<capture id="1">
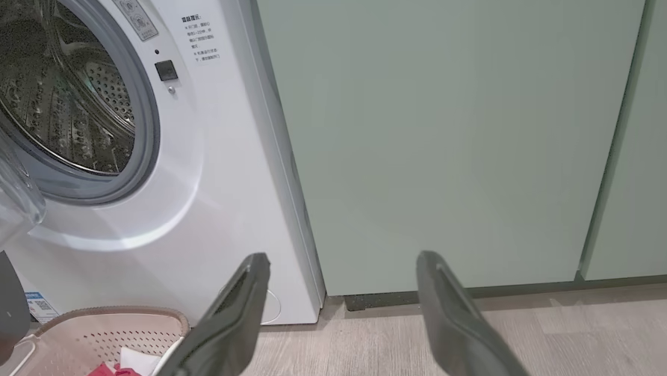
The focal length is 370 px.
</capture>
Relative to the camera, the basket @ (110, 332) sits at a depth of 63 centimeters.
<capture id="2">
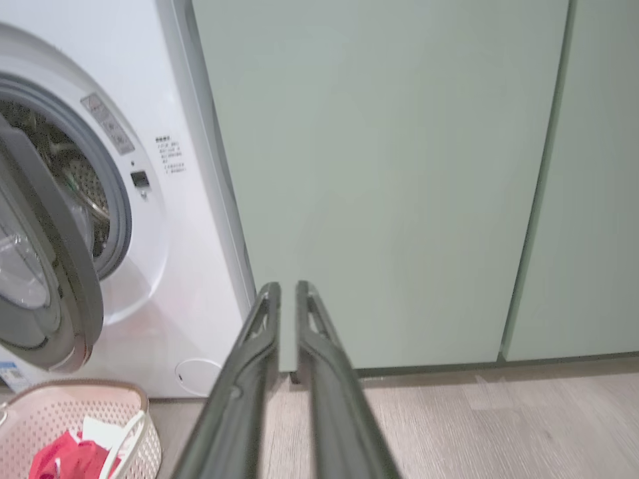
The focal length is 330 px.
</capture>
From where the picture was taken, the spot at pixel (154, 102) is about 40 centimeters away.
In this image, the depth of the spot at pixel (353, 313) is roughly 56 centimeters.
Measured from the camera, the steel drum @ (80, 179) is 47 centimeters away.
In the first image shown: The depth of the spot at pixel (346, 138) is 49 centimeters.
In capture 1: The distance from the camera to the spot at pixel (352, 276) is 61 centimeters.
